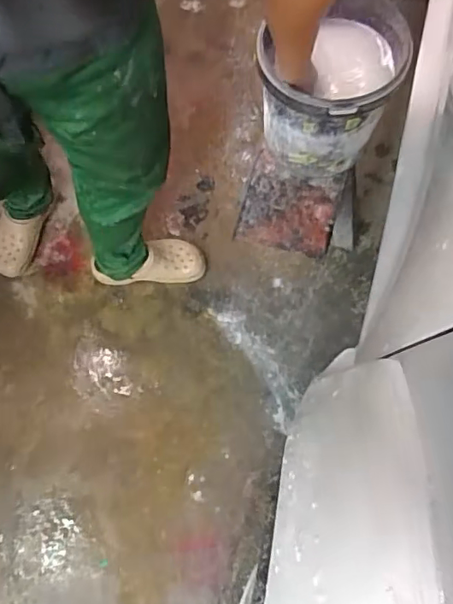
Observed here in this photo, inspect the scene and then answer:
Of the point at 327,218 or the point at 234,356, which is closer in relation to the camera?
the point at 327,218

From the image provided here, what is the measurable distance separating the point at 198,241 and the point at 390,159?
0.586 m

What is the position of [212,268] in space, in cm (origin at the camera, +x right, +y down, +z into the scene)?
(-3.7, -8.8, 136.5)

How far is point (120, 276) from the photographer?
127.3 cm

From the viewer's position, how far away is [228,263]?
137.5cm

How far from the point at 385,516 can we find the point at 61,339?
45.91 inches

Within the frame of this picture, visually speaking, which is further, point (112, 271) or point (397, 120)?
point (397, 120)

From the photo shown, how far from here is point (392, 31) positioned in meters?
0.828

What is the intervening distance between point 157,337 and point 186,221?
1.100ft

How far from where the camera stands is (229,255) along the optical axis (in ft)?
4.542

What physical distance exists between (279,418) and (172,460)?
0.270m

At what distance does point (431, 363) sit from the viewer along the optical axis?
300 mm

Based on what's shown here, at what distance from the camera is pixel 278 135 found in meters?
0.899

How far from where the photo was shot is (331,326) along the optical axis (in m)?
1.300

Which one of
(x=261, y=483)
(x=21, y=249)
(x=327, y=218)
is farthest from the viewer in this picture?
(x=21, y=249)

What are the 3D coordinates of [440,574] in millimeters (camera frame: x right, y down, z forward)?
(86, 109, 214)

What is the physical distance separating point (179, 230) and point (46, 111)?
0.737 meters

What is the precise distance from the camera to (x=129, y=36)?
1.944 ft

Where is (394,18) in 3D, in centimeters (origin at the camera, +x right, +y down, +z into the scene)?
(25.8, -43.6, 78.9)

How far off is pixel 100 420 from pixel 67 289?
35.1 centimetres

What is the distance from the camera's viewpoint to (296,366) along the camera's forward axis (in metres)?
1.279

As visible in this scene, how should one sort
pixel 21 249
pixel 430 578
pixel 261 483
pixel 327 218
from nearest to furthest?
pixel 430 578
pixel 327 218
pixel 261 483
pixel 21 249
